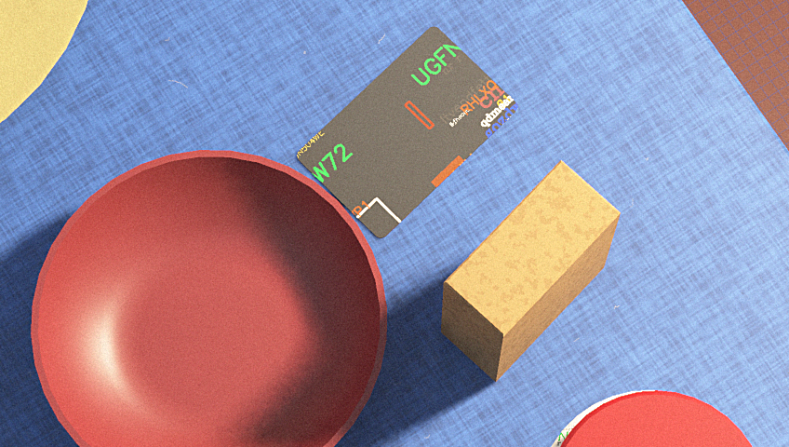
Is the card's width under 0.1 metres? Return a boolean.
True
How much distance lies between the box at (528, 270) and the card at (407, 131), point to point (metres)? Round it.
0.14 metres
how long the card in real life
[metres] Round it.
0.09 metres
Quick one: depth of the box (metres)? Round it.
1.05 metres
